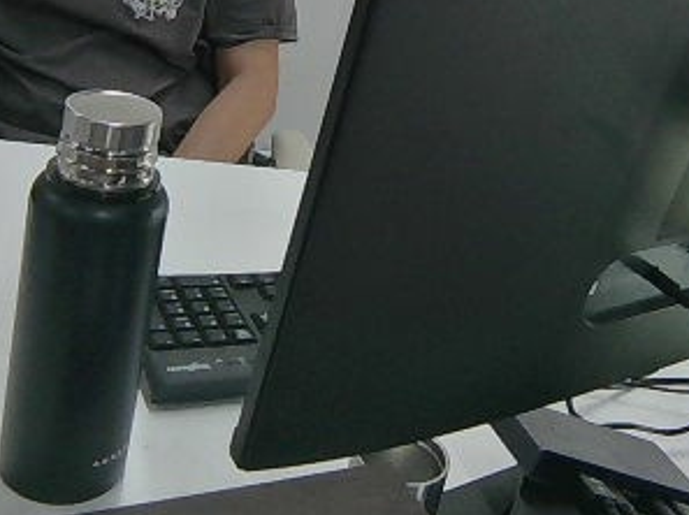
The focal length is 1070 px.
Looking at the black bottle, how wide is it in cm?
6.6 cm
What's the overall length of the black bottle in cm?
23.1 cm
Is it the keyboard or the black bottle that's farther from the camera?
the keyboard
